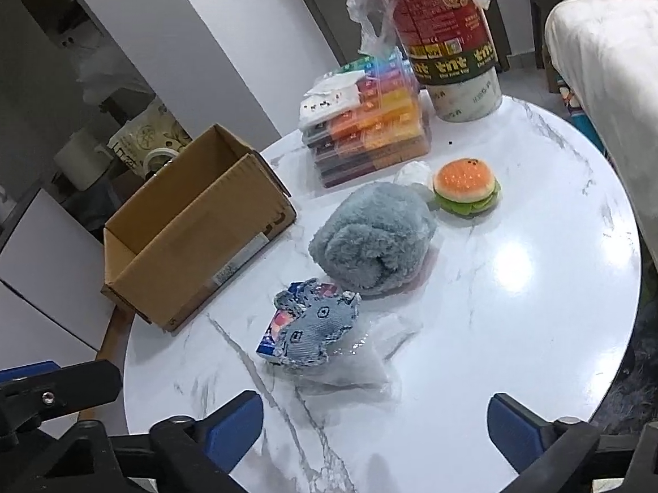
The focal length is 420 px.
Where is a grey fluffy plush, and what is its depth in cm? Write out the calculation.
Location: (373, 242)
Opposite edges: (341, 204), (415, 274)
Apparent span = √((415 - 341)² + (274 - 204)²) = 102 px
Real span ≈ 7.7 cm
Distance from the camera = focal length × real span / apparent span = 420 × 7.7 / 102 = 31.7 cm
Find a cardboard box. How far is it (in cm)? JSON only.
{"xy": [216, 204], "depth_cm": 38.4}
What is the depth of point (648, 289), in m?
0.931
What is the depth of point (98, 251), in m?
1.695
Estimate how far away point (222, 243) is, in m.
0.406
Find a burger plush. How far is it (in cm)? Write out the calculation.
Location: (464, 186)
Opposite edges: (436, 197), (494, 177)
Apparent span = √((494 - 436)² + (197 - 177)²) = 61 px
Real span ≈ 5.3 cm
Distance from the camera = focal length × real span / apparent span = 420 × 5.3 / 61 = 36.5 cm
